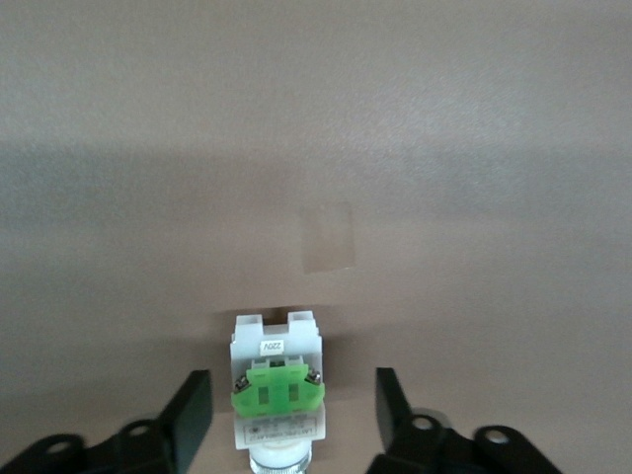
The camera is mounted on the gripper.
Q1. Which way, and how far, should the hand shift sideways to be centered on the red button near (x=277, y=390)? Use m.
A1. 0.006 m to the left

